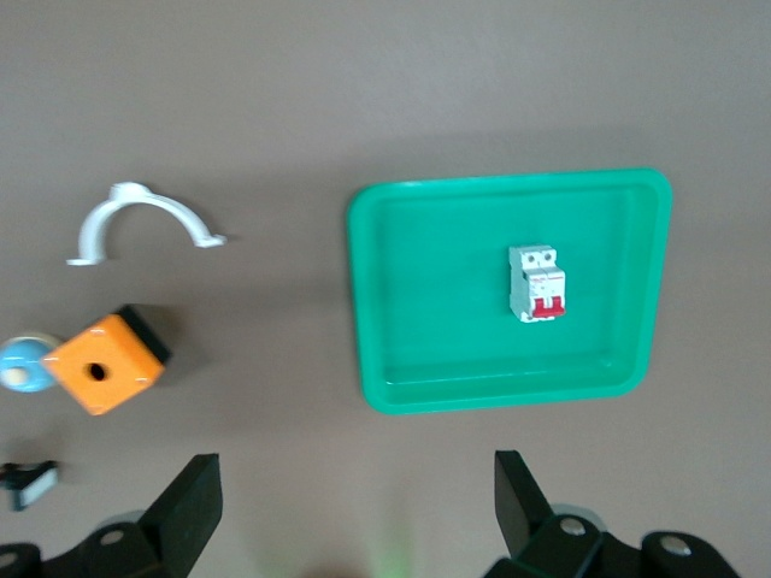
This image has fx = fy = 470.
> What about the green tray at pixel column 386, row 361, within 10 inches of the jaw tips?
No
